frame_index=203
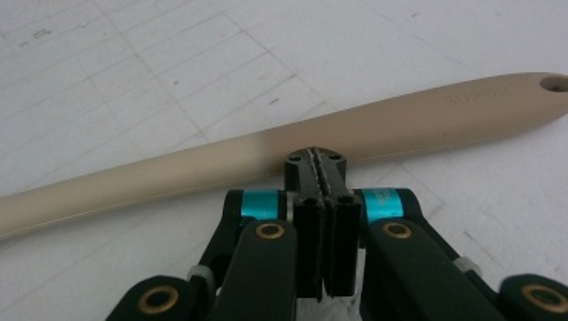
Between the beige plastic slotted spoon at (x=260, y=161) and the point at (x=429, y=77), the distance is 9.0cm.
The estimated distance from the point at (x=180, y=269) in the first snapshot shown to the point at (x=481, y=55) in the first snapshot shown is 15.0cm.
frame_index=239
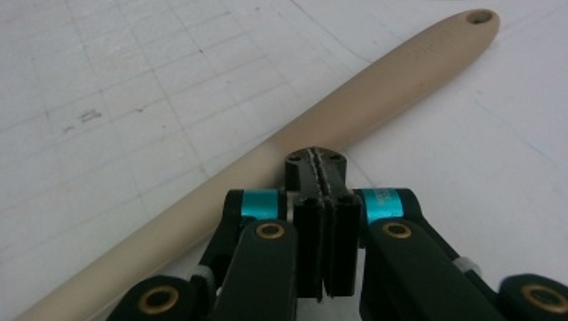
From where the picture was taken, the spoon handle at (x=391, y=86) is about 11.3cm away.
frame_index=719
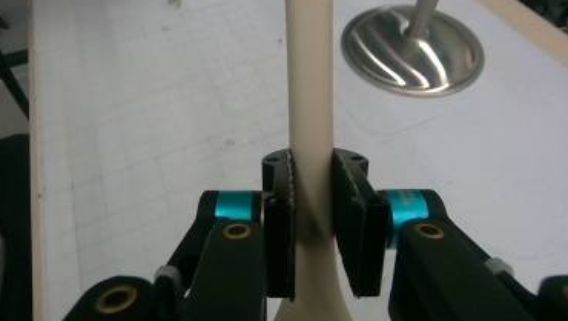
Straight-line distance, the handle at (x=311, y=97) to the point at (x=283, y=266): 4.6cm.
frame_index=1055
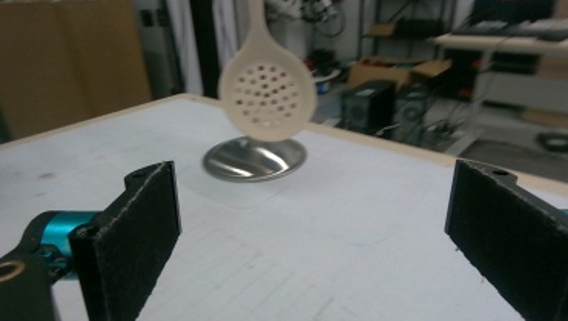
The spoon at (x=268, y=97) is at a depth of 43.9cm.
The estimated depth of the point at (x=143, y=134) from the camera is 57.9cm.
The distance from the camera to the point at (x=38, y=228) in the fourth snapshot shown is 7.1cm.
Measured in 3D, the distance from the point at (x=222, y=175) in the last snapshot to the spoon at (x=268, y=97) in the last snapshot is 11.7cm.
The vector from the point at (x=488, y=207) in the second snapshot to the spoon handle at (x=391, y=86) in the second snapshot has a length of 5.1cm.
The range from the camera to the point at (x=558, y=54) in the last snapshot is 117.1cm.
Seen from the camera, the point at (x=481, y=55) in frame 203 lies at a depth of 14.9cm.
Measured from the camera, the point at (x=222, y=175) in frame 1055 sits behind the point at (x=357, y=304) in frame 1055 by 17.9cm.
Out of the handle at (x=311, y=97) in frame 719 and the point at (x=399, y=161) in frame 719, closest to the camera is the handle at (x=311, y=97) in frame 719.
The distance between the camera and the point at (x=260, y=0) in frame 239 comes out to 17.4cm.
